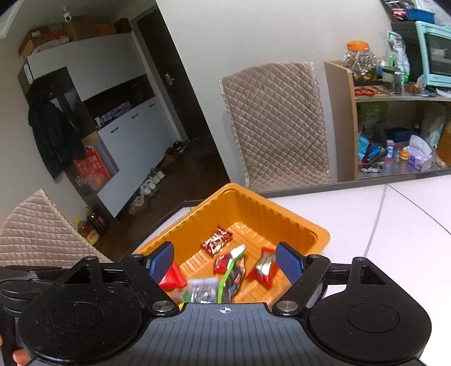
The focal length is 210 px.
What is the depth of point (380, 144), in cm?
76.3
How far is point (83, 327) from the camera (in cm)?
3.9
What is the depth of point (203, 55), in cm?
95.2
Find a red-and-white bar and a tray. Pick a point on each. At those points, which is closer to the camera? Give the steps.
Red-and-white bar: pixel (217, 241), depth ≈ 35.6 cm
Tray: pixel (281, 210), depth ≈ 28.9 cm
Depths: 28.9 < 35.6
Closer to the camera: tray
